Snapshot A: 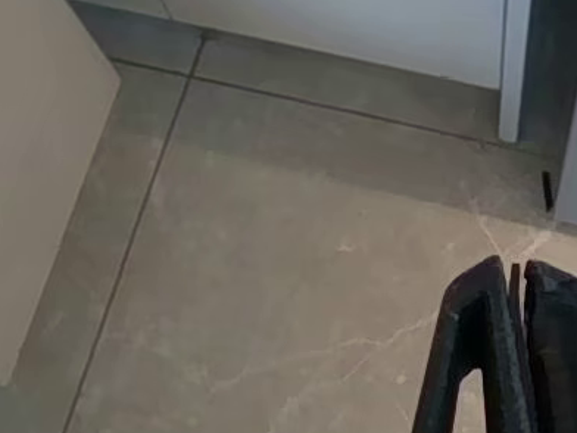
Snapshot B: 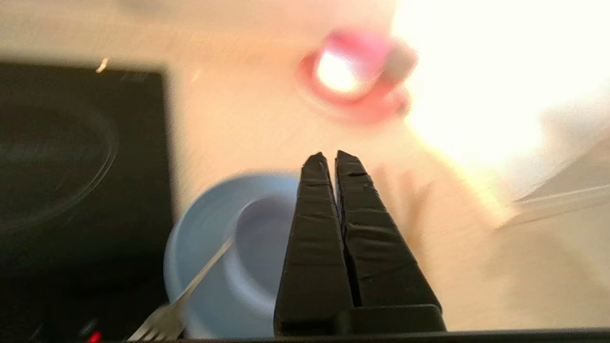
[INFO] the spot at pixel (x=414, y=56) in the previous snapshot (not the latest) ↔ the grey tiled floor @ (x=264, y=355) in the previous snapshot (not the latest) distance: 12.1 inches
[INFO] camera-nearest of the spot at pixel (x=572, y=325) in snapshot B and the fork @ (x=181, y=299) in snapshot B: The fork @ (x=181, y=299) in snapshot B
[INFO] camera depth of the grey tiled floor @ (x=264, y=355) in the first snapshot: 35.5 inches
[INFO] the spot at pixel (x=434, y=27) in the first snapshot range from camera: 31.4 inches
